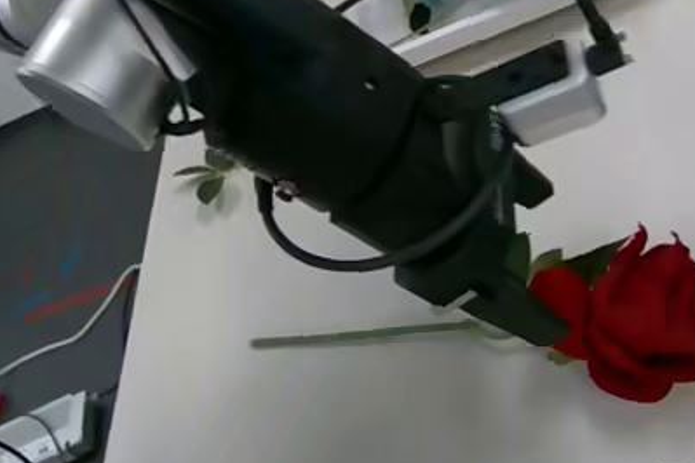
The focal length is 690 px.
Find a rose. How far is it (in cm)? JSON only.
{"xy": [643, 328], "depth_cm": 34.9}
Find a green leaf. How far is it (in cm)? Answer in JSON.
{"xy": [208, 192], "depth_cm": 65.2}
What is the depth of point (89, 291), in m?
1.849
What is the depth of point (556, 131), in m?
0.297
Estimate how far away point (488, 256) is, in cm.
31.3
